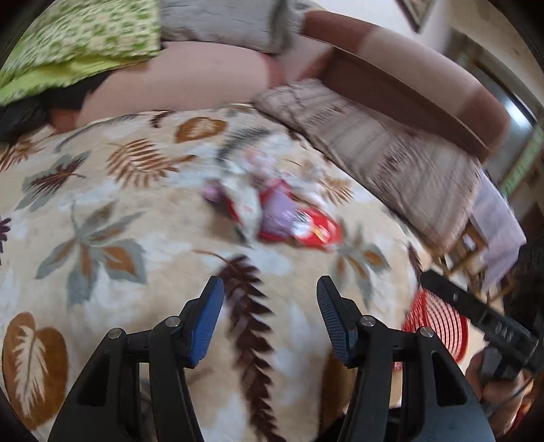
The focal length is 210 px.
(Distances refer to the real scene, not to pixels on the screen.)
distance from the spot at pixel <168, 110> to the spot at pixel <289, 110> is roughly 35.3 cm
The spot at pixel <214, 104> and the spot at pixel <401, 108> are 63.3 cm apart.
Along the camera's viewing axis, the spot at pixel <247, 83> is 57.1 cm out.
